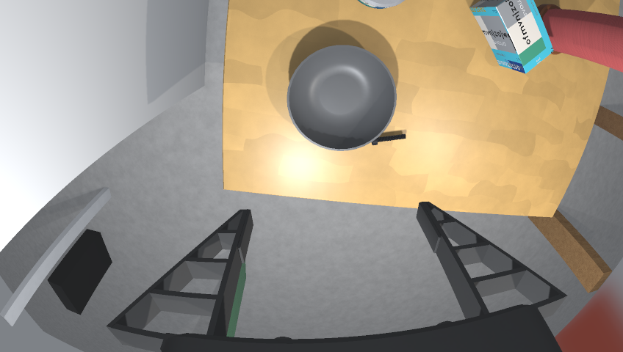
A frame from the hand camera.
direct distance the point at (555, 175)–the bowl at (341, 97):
0.515 meters
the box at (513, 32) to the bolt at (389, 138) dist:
0.249 meters
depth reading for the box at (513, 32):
0.278 meters
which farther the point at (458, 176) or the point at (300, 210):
the point at (300, 210)
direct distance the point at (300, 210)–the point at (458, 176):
1.144 meters
